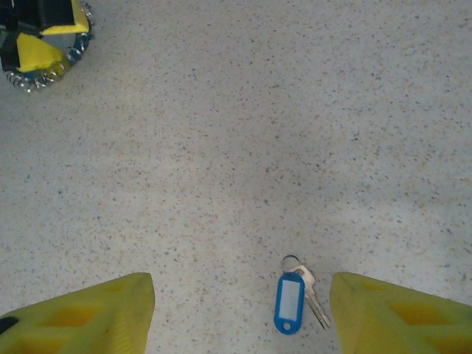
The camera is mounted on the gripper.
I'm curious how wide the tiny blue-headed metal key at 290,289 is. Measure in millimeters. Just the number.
22
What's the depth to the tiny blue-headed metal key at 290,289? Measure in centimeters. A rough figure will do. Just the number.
24
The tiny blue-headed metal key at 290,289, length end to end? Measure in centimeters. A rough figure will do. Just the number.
5
